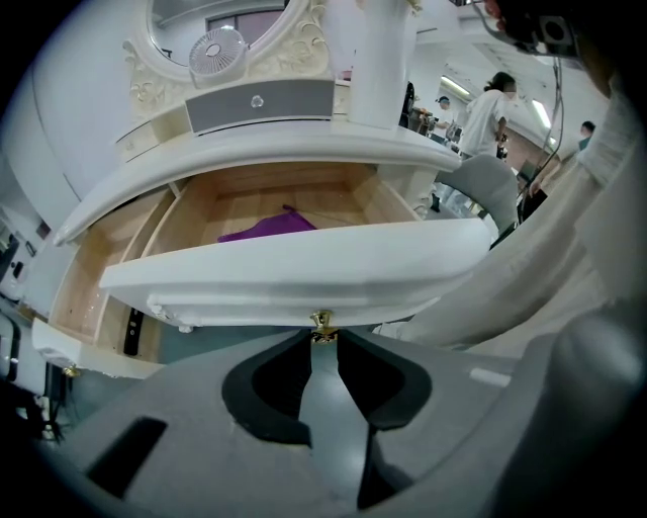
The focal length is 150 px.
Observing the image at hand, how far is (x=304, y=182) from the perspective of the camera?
0.321 m

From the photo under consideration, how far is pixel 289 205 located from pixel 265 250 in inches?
8.03

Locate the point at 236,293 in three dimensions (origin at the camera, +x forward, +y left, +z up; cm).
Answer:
(9.8, 6.2, -2.8)

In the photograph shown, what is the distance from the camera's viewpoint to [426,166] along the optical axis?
8.16 inches

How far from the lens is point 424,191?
25.6cm

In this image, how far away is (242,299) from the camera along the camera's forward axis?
10.1 centimetres

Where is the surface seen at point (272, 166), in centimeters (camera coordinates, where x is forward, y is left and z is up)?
(28.5, 10.8, 18.6)

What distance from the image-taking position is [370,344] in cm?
7.3

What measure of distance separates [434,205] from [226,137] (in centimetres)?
81.6

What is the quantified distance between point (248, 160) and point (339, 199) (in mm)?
188

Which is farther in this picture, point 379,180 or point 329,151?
point 379,180

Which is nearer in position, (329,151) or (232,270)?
(232,270)

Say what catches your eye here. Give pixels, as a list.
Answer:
- small brass knob [321, 325]

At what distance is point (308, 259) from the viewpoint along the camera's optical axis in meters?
0.094

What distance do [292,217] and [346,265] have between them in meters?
0.175

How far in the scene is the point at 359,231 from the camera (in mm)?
99

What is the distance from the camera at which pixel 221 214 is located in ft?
0.836

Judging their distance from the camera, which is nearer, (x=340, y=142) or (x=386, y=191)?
(x=340, y=142)
